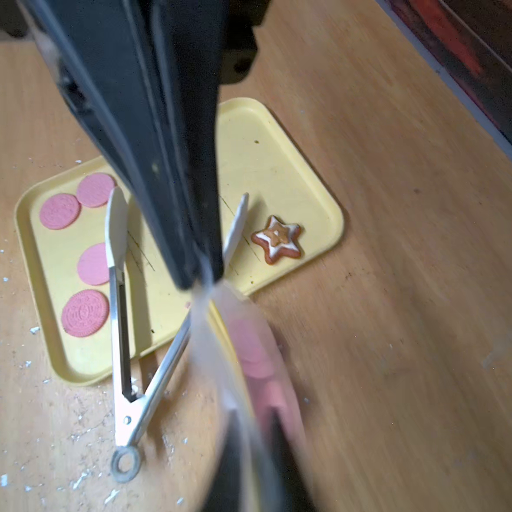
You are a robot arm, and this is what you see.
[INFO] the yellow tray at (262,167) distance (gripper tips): 0.289 m.
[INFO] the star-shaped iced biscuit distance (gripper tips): 0.210 m.
